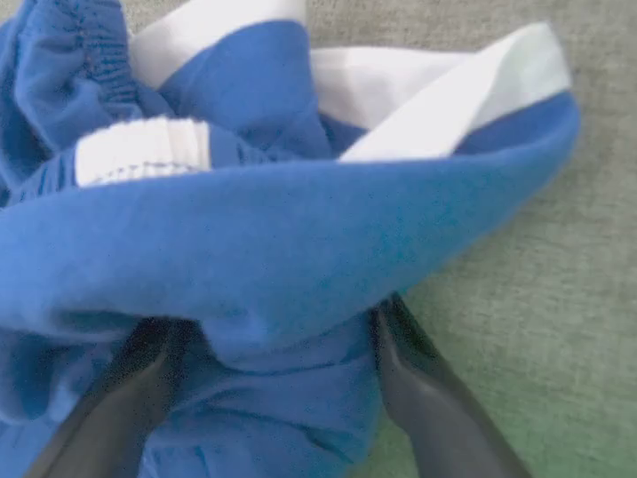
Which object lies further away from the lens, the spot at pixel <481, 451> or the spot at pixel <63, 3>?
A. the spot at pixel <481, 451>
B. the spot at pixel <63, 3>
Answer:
B
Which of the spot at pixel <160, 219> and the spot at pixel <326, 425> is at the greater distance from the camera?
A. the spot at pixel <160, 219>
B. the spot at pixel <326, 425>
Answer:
B
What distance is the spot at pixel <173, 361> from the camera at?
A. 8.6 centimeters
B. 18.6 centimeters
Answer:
A
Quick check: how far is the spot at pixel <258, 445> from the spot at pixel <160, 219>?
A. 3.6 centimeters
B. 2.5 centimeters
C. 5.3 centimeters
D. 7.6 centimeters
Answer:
C
